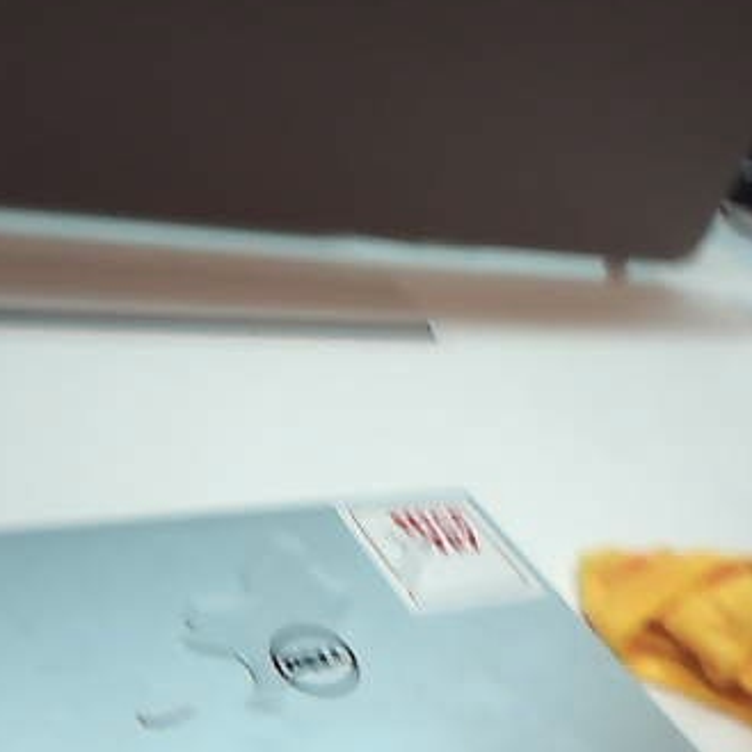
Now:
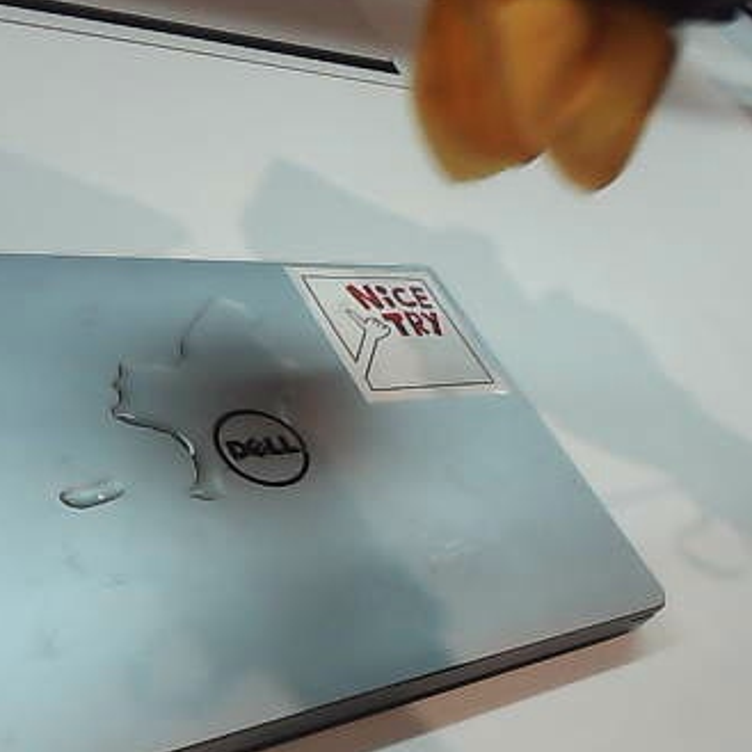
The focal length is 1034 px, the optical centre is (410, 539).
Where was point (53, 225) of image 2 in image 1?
[136, 495]
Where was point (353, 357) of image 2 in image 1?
[397, 576]
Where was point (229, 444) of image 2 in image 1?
[287, 662]
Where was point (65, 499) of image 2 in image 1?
[142, 721]
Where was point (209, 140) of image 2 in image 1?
[267, 411]
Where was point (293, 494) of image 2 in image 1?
[345, 700]
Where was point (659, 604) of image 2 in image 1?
out of view
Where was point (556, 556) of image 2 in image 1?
[598, 737]
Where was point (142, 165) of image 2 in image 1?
[210, 438]
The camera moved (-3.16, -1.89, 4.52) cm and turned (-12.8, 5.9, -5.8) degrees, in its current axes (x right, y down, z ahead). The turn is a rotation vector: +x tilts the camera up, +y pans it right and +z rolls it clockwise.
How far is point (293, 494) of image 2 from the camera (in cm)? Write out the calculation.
Same point in image 1: (345, 700)
Lens distortion: small
Without the rotation = (345, 700) rotated by (12.8, -5.9, 5.8) degrees = (233, 455)
Disparity in x = 233 - 293 = -60 px
Pixels from centre = 233 - 410 = -177 px
Depth = (focal length * move right - pixels from centre * move ahead) / disparity = (1034 * (-3.16) - (-177) * 4.52) / (-60) = (-3267.44 - (-800.04)) / (-60) = -2467.4 / (-60) = 41.1 cm
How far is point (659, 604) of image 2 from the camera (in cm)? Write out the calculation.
Same point in image 1: out of view, so can't triangulate
Depth ≈ 46.4 cm
